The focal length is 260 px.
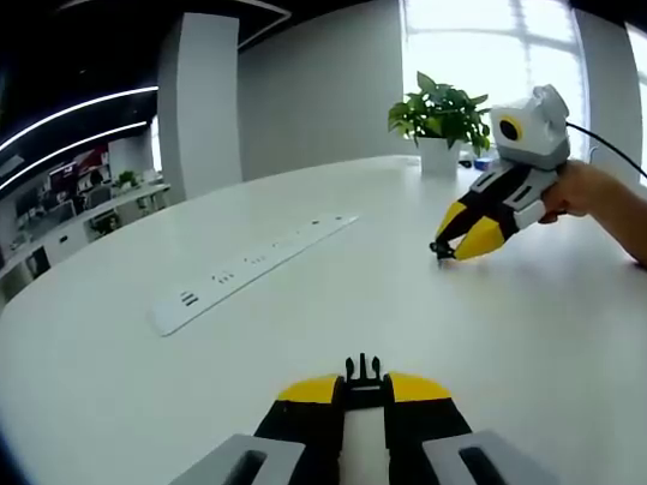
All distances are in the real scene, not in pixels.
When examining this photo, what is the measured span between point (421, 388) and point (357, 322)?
0.275ft

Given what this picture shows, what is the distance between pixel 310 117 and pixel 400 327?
286.4cm

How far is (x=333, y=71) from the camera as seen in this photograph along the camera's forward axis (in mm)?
2264

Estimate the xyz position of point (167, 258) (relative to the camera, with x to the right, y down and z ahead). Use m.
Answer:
(-0.214, 0.018, 0.300)

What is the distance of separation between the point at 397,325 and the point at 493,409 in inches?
3.28

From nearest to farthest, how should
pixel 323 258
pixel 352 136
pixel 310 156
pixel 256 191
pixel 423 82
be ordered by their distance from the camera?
pixel 323 258
pixel 256 191
pixel 423 82
pixel 352 136
pixel 310 156

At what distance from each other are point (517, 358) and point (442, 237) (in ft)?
0.464

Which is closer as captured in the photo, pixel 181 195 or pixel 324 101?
pixel 181 195

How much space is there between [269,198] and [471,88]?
217.2cm

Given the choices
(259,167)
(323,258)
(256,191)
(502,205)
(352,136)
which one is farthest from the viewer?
(259,167)

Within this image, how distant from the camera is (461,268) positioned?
0.685ft

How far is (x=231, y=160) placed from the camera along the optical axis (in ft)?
7.649

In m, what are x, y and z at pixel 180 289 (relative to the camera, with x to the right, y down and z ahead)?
(-0.144, 0.044, 0.223)

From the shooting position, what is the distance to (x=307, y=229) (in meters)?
0.332

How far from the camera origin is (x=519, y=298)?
0.511 feet

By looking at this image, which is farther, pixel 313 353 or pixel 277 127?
pixel 277 127

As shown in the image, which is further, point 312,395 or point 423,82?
point 423,82

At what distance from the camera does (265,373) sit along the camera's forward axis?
0.422ft

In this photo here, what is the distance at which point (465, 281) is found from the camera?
18.9 cm

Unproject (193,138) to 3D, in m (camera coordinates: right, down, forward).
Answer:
(-1.200, -0.942, 1.965)

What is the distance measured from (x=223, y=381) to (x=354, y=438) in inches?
3.16

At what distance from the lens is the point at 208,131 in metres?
2.068

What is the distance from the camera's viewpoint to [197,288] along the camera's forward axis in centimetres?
22.1
